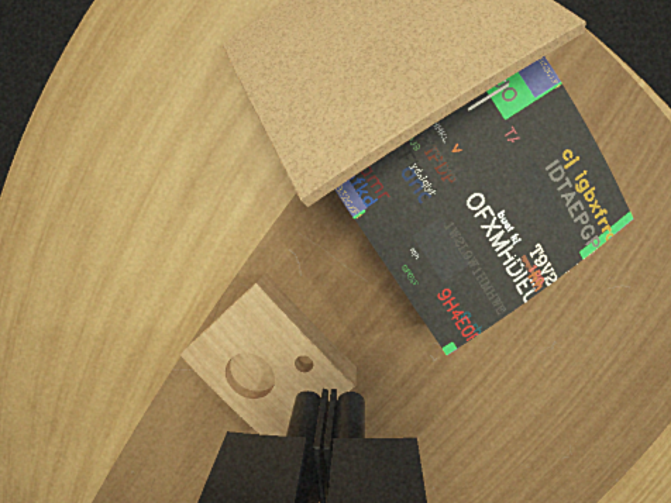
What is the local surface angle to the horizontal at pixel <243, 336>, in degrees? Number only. 0
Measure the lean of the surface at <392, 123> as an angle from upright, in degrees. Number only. 56
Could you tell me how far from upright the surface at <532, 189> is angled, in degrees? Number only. 90
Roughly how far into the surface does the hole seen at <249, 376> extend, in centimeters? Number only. 0.8
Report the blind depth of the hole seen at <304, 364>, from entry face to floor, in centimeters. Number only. 1.0
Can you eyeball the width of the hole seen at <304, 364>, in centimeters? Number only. 0.8
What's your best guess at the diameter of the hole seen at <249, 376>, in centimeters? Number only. 2.3
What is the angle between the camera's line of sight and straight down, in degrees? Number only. 10
